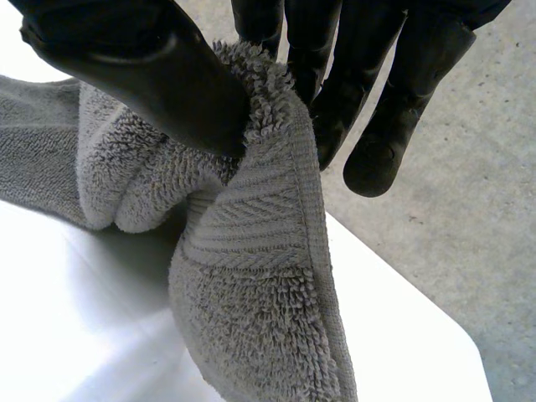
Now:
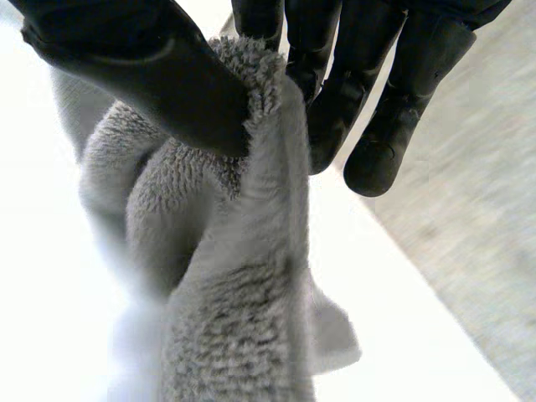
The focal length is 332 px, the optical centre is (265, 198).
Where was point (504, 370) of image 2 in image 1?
[398, 265]
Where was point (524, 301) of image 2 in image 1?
[401, 207]
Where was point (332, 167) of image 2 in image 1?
hidden
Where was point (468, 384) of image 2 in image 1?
[373, 280]
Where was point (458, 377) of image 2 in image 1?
[365, 276]
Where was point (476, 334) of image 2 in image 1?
[374, 244]
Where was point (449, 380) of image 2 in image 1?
[358, 280]
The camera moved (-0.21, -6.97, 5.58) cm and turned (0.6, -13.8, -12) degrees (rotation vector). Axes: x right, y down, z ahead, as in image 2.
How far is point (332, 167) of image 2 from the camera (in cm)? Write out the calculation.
Match in image 1: hidden, so can't triangulate
Estimated depth ~ 71.4 cm
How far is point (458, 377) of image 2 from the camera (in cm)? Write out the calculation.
Match in image 1: (365, 276)
Lens distortion: small
With the camera's turn undone = (365, 276) rotated by (-0.6, 13.8, 12) degrees = (439, 318)
Shift in y = 318 - 377 = -59 px
Pixels from centre = 318 - 198 = 120 px
Depth = (focal length * move down - pixels from centre * move ahead) / shift = (332 * (-6.97) - 120 * 5.58) / (-59) = (-2314.04 - 669.6) / (-59) = -2983.64 / (-59) = 50.6 cm
